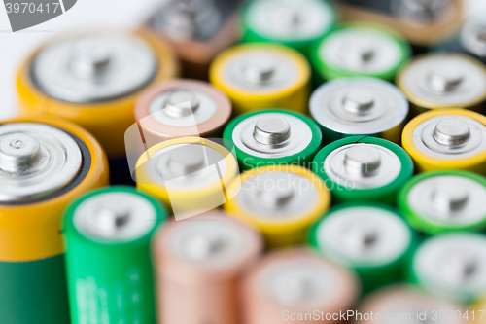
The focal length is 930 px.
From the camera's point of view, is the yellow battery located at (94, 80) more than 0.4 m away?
No
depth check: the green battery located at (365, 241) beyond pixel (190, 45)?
No
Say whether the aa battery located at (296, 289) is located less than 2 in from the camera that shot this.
No
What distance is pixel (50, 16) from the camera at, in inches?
It's roughly 6.5 in from the lens.
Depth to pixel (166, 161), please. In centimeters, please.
Close to 13.4 cm.
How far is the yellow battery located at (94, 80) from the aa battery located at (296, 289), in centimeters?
I'd say 6.0 cm.
